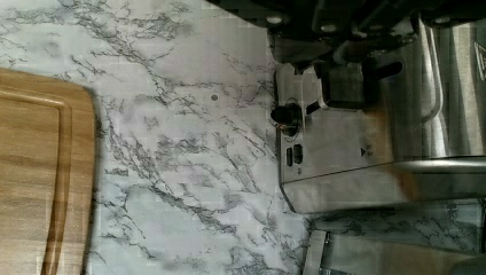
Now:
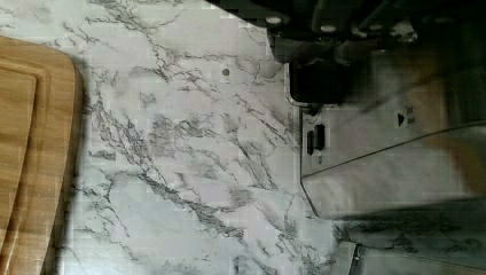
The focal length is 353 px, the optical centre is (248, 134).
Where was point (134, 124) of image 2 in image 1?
[142, 144]
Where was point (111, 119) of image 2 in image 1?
[122, 141]
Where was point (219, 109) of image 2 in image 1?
[211, 129]
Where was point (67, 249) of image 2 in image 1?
[94, 253]
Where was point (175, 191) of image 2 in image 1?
[180, 199]
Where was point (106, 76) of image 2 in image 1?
[114, 103]
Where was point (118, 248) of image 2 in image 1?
[137, 248]
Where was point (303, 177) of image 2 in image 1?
[283, 183]
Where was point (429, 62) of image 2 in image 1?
[380, 117]
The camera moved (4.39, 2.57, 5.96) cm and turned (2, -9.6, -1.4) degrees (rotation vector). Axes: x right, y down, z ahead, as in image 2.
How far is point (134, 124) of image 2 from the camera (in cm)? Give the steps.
Match in image 1: (142, 144)
Lens distortion: small
With the camera's turn undone = (142, 144) rotated by (-2, 9.6, 1.4) degrees = (203, 154)
Parallax in x = 203 - 134 = 69 px
Pixels from centre = 203 - 248 = -45 px
Depth = (focal length * move right - pixels from centre * move ahead) / parallax = (353 * 4.39 - (-45) * 5.96) / 69 = (1549.67 - (-268.2)) / 69 = 1817.87 / 69 = 26.3 cm
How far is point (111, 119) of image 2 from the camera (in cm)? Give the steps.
Match in image 1: (122, 141)
Lens distortion: small
With the camera's turn undone = (122, 141) rotated by (-2, 9.6, 1.4) degrees = (185, 151)
Parallax in x = 185 - 111 = 74 px
Pixels from centre = 185 - 248 = -63 px
Depth = (focal length * move right - pixels from centre * move ahead) / parallax = (353 * 4.39 - (-63) * 5.96) / 74 = (1549.67 - (-375.48)) / 74 = 1925.15 / 74 = 26.0 cm
